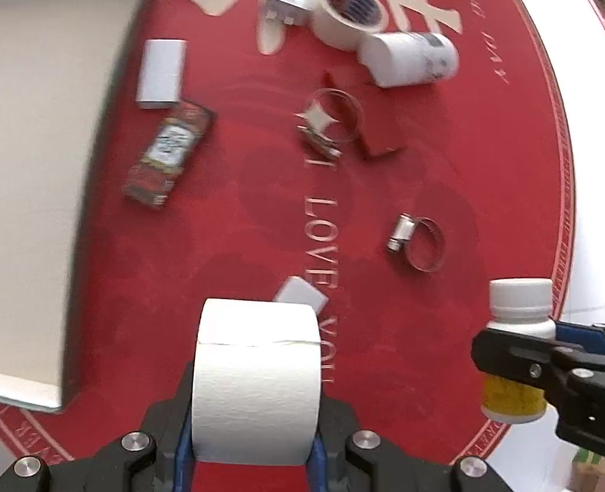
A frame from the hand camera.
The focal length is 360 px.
Query: Of the spot at column 201, row 267 and the spot at column 199, row 427, which lies nearer to the camera?
Result: The spot at column 199, row 427 is in front.
Query: Of the spot at column 189, row 406 and the spot at column 492, row 379, which lies nearer to the camera?
Result: The spot at column 189, row 406 is in front.
Query: Of the spot at column 241, row 431 and the spot at column 154, row 264, which lies nearer to the camera?
Result: The spot at column 241, row 431 is in front.
Query: From this vantage point, how far off is the spot at column 46, row 43?
Result: Looks like 17.6cm.
